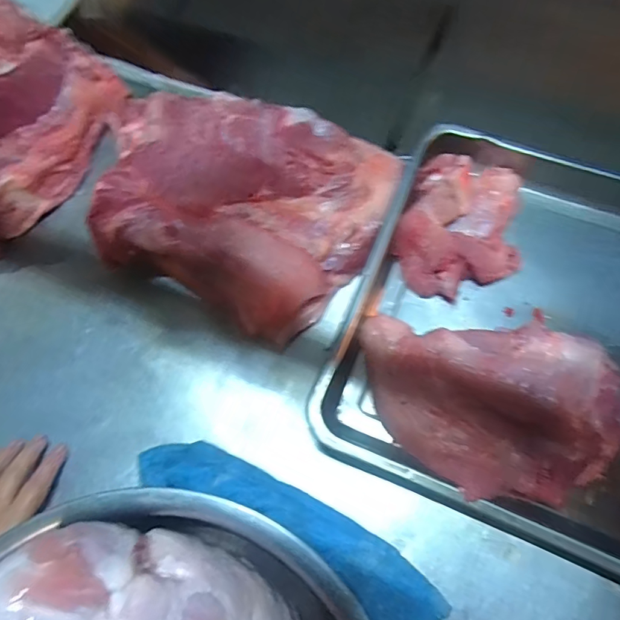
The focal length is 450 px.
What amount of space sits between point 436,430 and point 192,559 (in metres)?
0.235

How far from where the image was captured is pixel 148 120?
54.4 centimetres

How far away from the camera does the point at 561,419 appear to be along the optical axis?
16.09 inches

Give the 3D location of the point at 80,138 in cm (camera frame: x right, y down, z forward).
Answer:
(-28.9, -21.6, 57.1)

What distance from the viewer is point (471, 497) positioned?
1.340 ft

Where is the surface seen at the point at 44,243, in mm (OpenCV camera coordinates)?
(-333, -83, 568)

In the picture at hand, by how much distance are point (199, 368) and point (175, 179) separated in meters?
0.204

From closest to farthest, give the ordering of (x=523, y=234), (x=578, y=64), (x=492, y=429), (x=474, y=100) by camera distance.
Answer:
(x=492, y=429) < (x=523, y=234) < (x=578, y=64) < (x=474, y=100)

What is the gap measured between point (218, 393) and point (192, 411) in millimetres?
32

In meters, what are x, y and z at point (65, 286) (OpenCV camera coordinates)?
(-0.291, -0.028, 0.540)

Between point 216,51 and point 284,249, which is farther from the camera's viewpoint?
point 216,51

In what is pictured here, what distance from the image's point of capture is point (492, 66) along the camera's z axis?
4.451 feet

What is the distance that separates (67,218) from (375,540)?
51.7 centimetres

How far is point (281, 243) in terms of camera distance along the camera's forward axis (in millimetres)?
475

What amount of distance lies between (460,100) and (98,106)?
1203 mm

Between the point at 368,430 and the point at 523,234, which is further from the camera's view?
the point at 523,234

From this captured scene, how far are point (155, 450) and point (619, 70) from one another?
1446 millimetres

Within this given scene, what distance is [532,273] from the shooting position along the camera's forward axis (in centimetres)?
53.2

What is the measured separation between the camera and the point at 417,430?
42.8cm

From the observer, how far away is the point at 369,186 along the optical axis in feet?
1.648

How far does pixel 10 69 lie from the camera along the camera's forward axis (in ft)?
1.871

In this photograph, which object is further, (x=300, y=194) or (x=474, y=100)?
(x=474, y=100)

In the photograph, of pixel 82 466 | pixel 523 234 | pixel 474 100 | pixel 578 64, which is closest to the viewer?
pixel 82 466
